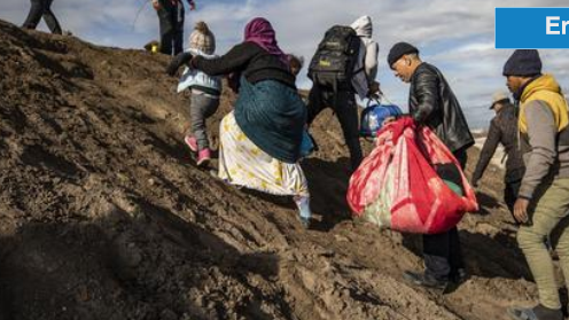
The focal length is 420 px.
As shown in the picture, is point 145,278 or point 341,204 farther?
point 341,204

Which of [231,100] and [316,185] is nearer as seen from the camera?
[316,185]

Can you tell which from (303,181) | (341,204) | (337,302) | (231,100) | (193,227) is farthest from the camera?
(231,100)

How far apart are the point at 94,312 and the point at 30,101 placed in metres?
3.13

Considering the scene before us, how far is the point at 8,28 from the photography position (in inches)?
229

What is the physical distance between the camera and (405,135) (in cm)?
346

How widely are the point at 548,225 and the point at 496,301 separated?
1.00 metres

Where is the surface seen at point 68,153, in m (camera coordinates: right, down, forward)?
(-1.88, -0.07, 3.79)

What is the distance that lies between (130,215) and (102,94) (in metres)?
3.31

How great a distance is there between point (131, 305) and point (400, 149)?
2259 mm

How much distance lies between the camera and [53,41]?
6.36 metres

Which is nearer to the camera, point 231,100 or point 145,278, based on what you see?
point 145,278

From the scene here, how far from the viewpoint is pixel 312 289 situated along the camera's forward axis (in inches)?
115

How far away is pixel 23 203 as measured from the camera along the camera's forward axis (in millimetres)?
2549

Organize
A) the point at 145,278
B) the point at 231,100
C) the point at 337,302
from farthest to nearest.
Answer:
the point at 231,100
the point at 337,302
the point at 145,278

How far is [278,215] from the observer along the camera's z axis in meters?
4.42

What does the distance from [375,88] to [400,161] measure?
5.06 ft

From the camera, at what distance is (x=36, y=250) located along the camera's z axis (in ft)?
7.35

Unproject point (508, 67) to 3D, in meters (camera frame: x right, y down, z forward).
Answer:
(1.75, -0.72, 3.19)

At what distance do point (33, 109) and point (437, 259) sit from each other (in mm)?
4042

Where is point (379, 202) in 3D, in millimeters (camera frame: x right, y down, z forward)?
(774, 338, 3471)

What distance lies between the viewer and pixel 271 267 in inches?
120

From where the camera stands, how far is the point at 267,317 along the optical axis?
8.28 feet
